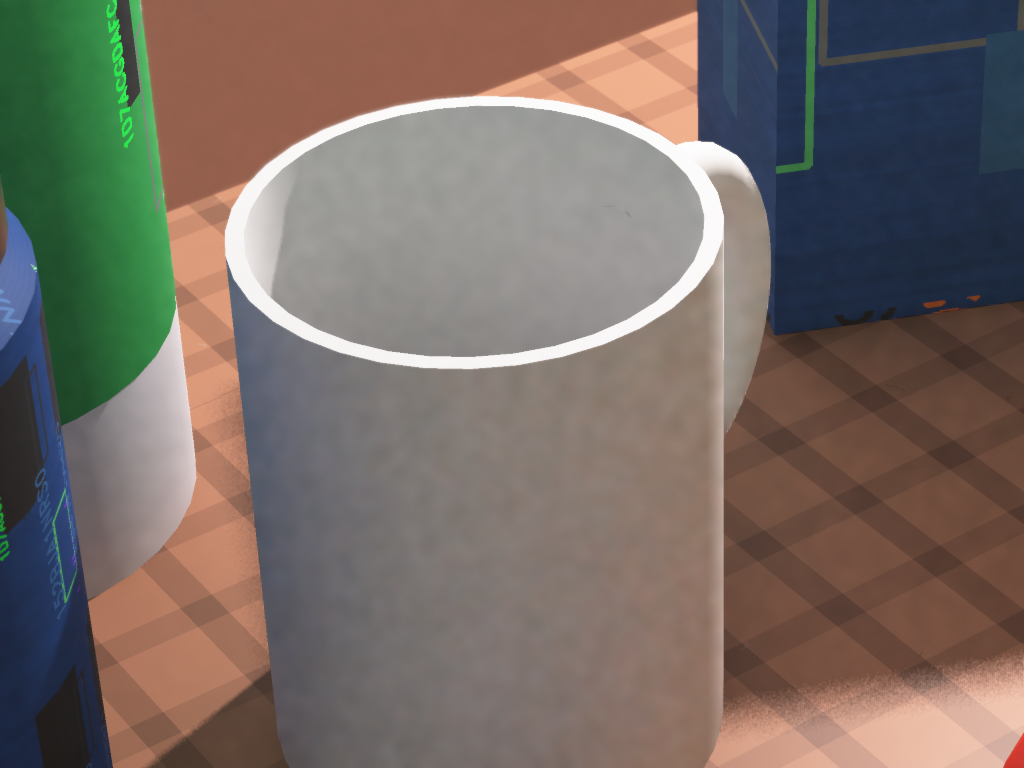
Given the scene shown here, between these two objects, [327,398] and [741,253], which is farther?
[741,253]

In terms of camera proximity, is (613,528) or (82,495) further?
(82,495)

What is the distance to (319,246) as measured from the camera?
1.739 feet

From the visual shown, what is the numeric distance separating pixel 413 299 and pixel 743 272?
0.060 m

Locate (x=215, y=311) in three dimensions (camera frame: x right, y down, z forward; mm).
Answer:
(-62, -15, 660)

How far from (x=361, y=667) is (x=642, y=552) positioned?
1.95 inches

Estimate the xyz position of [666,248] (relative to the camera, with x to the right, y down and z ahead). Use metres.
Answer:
(0.026, -0.022, 0.524)

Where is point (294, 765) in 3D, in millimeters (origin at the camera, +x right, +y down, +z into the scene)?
(-37, 65, 542)

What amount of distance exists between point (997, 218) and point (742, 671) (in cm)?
12.7

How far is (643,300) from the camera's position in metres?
0.536

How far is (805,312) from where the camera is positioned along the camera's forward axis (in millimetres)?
642

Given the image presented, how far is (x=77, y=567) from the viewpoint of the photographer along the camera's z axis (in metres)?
0.483

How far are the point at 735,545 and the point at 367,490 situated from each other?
12.4 cm

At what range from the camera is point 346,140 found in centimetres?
52.4

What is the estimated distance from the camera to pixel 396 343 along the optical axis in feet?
1.810

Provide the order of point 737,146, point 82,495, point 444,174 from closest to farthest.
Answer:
point 444,174
point 82,495
point 737,146

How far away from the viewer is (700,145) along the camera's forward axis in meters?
0.541

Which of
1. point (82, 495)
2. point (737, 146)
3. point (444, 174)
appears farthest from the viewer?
point (737, 146)

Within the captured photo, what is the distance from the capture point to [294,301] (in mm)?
529

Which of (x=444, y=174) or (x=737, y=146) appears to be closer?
(x=444, y=174)

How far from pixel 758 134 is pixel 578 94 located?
101 millimetres

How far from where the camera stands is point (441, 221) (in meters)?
0.541

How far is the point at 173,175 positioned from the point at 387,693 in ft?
6.223
